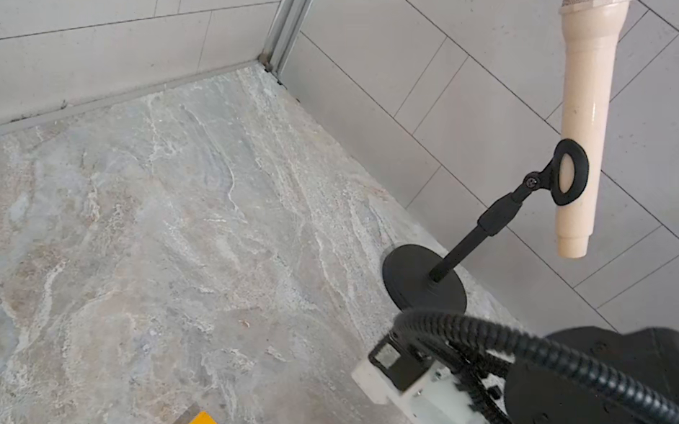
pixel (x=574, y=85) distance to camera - 0.469m
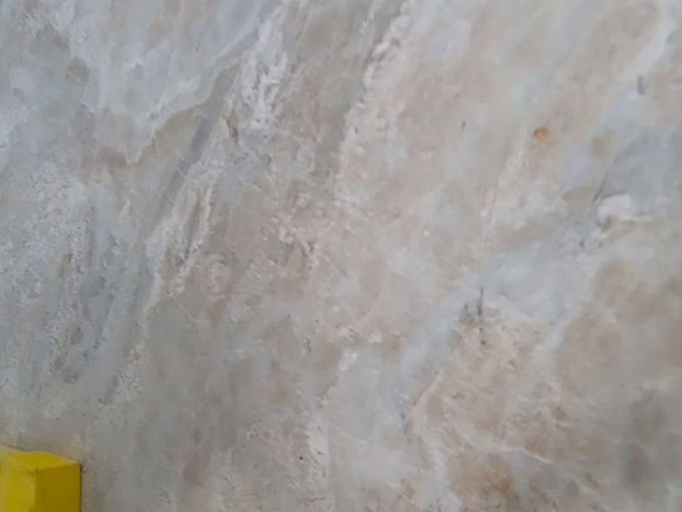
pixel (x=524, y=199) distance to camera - 0.119m
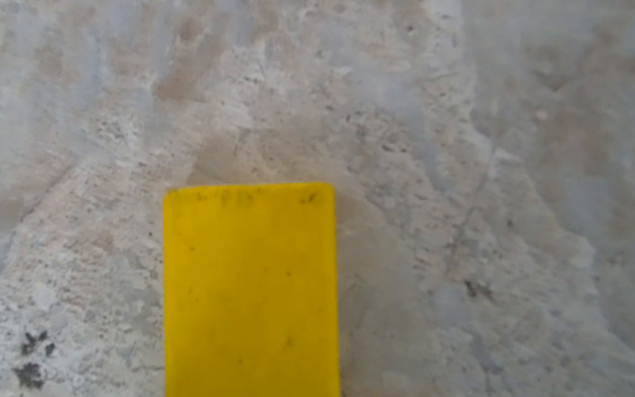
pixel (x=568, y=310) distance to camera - 0.108m
